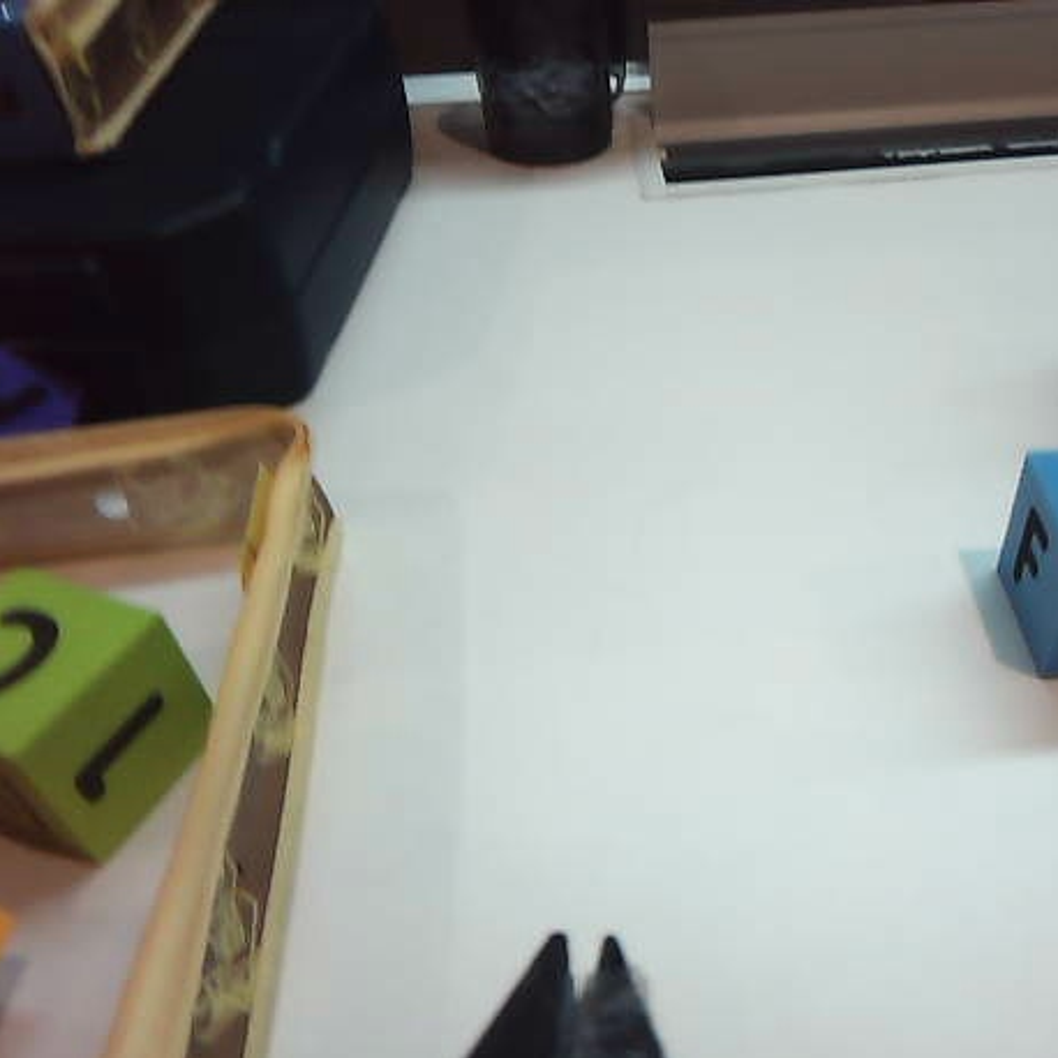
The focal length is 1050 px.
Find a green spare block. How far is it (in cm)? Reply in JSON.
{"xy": [65, 714], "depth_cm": 25.6}
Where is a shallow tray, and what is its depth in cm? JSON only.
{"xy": [273, 763], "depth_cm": 28.5}
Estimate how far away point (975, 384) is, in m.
0.44
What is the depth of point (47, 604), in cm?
27.9
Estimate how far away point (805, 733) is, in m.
0.31
